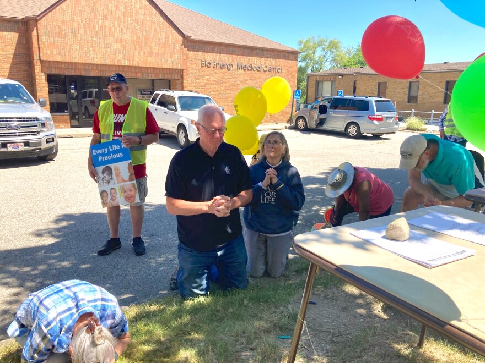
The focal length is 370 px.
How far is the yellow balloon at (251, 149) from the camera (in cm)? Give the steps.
Edge pixels: (241, 152), (259, 137)
Physical size ~ 26.9 cm
Size in the image = sqrt((259 - 241)**2 + (152 - 137)**2) = 23 px
Depth = focal length * physical size / size in the image = 370 * 26.9 / 23 = 432.7 cm
